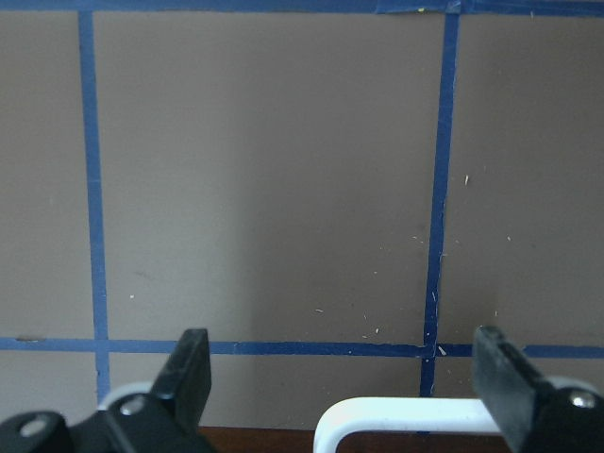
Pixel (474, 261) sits 31.1 cm from the camera.
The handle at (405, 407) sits 17.3 cm from the camera.
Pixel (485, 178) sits 30.3 cm from the camera.
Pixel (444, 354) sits 32.1 cm from the camera.
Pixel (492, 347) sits 12.7 cm from the camera.
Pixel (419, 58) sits 29.2 cm from the camera.
